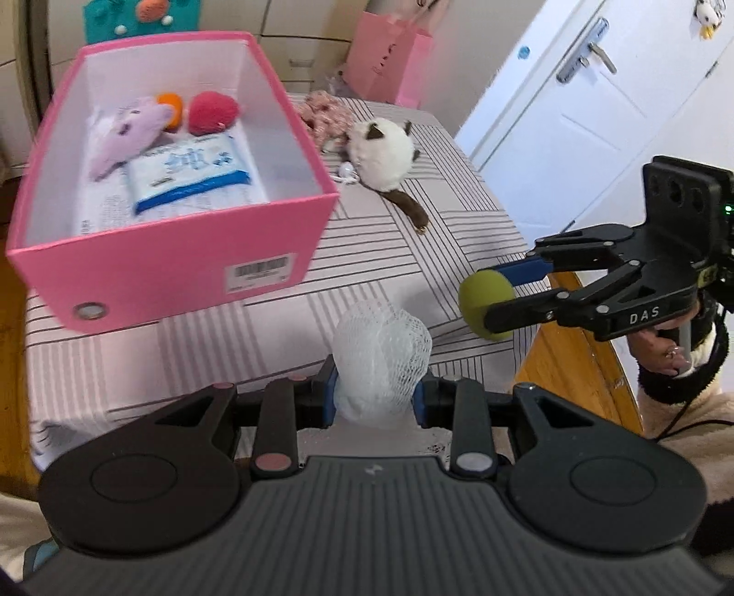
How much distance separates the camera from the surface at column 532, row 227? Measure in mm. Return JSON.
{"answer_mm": 1326}
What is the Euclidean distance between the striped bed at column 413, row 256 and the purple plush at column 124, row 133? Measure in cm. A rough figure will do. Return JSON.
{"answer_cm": 33}
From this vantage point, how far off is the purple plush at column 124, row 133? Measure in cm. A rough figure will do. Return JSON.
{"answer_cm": 24}
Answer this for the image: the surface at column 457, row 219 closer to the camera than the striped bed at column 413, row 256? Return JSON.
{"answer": false}
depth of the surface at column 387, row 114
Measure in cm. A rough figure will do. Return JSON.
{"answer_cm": 51}
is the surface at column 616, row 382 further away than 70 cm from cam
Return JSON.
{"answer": true}
